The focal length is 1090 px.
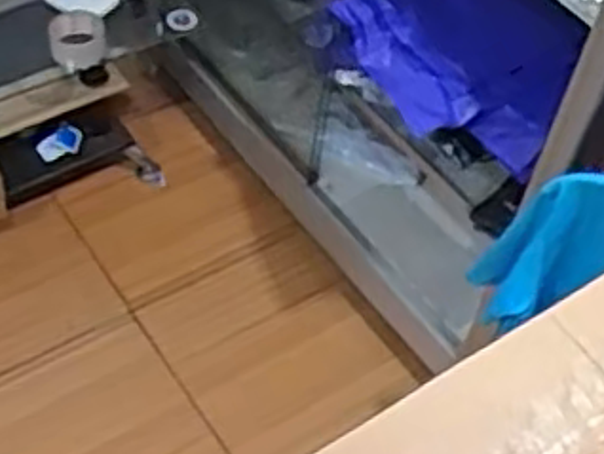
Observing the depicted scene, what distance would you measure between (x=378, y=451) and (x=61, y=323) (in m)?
1.243

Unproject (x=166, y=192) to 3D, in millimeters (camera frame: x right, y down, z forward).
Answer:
(-252, -64, 2032)

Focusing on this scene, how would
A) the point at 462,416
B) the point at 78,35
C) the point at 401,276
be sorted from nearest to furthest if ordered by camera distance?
the point at 462,416 < the point at 78,35 < the point at 401,276

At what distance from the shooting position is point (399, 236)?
1.907m

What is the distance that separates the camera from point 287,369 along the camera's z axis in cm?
186.1

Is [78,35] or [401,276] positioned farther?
[401,276]

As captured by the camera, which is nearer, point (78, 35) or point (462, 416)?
point (462, 416)

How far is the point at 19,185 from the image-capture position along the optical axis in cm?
192.3

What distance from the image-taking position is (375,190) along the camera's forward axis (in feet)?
6.341

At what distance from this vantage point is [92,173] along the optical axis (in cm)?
199.2

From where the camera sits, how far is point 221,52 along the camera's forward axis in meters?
2.031

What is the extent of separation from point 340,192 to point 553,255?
671mm

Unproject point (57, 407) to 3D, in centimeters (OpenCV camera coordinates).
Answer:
(-39.3, 28.9, 178.3)

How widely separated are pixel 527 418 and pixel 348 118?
131.0cm

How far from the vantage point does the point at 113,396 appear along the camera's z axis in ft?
5.912

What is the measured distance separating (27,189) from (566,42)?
1.007m

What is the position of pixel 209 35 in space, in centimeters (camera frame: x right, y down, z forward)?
(-16.9, -35.2, 198.8)

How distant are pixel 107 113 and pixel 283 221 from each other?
375 mm

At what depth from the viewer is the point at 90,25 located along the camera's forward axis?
5.647 ft

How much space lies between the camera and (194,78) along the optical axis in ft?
6.789

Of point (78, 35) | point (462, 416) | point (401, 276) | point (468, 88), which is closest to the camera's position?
point (462, 416)

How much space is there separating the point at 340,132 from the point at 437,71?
559mm
